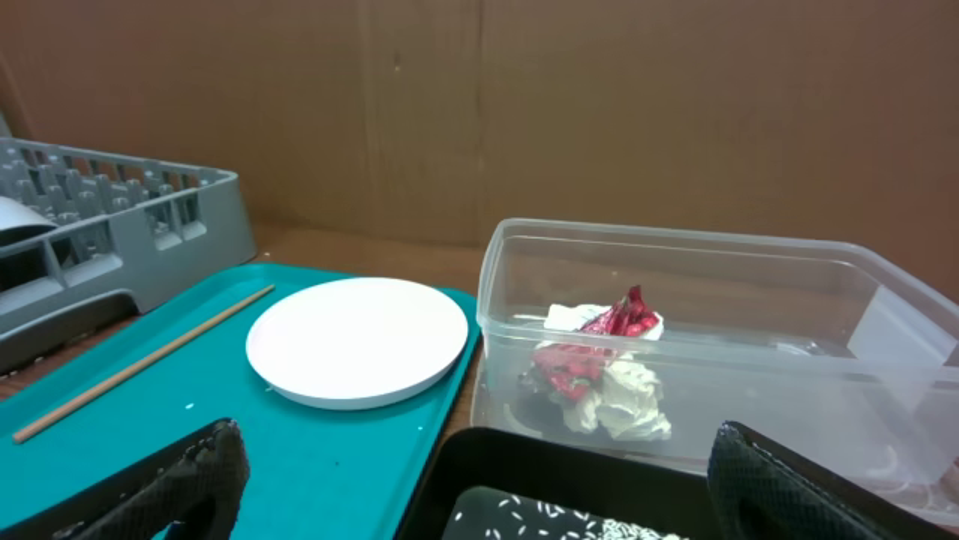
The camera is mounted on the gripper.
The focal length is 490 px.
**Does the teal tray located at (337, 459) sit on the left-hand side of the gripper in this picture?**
yes

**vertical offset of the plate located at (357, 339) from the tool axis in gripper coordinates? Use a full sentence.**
The TCP, moving up or down in the tool frame to center on the plate located at (357, 339), needs to go 16.7 centimetres down.

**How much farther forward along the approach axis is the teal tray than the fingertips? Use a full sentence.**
In the pointing direction, the distance still to close between the jaws and the teal tray is 16.5 centimetres.

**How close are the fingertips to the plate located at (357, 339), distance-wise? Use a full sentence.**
From the end effector fingertips to the plate it is 35.6 centimetres.

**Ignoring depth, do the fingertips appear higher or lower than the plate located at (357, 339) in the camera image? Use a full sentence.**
The fingertips are lower in the camera image.

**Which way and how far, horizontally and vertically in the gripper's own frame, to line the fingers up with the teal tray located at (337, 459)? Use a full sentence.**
Aligning the claw with the teal tray located at (337, 459) in the gripper's own frame takes 9.1 centimetres to the left and 17.6 centimetres down.

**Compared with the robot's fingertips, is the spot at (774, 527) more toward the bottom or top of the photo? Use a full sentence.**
The spot at (774, 527) is closer to the bottom edge than the robot's fingertips.

